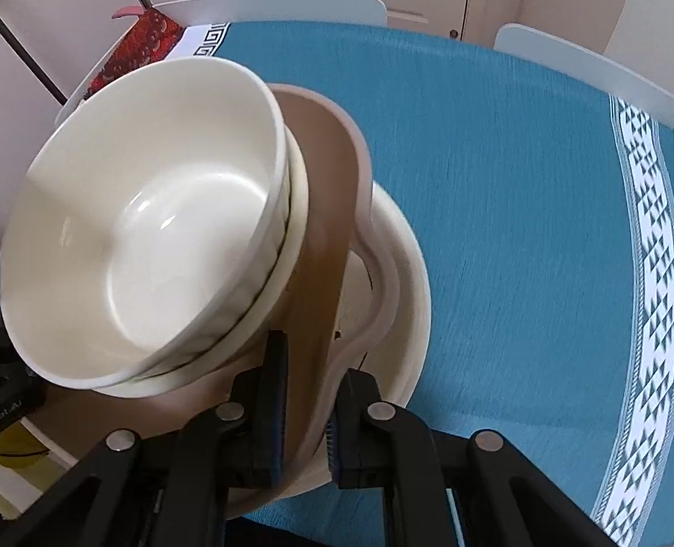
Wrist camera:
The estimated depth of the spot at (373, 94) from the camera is 0.254 m.
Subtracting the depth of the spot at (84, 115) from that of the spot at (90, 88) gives 0.138 m.
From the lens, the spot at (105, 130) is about 0.121 m away.
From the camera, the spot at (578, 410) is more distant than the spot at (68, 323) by 0.061 m.
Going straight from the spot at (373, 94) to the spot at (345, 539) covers 0.307 m.
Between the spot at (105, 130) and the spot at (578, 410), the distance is 0.292 m.
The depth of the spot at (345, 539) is 0.158 m.
